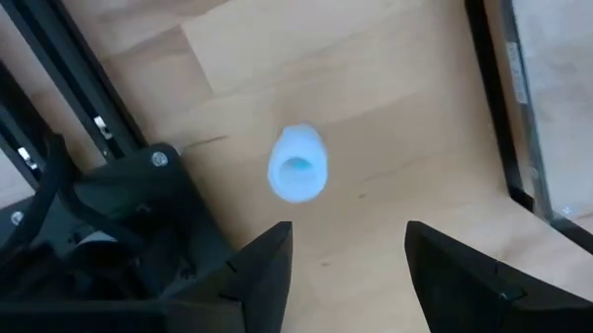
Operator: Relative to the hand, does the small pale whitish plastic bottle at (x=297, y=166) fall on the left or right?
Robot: left
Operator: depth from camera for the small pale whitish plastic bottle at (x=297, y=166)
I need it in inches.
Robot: 6.6 in
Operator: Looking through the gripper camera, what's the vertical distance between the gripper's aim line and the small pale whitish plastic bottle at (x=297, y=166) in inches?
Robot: up by 0.2 in
